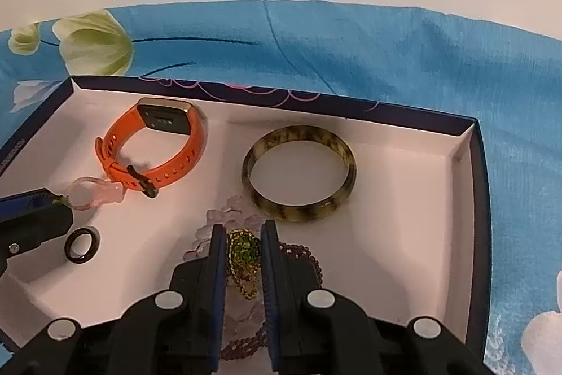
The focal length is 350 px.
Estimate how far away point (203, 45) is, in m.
0.284
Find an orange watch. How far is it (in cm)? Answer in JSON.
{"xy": [171, 116], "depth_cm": 21.6}
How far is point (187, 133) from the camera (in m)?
0.219
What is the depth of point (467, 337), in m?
0.095
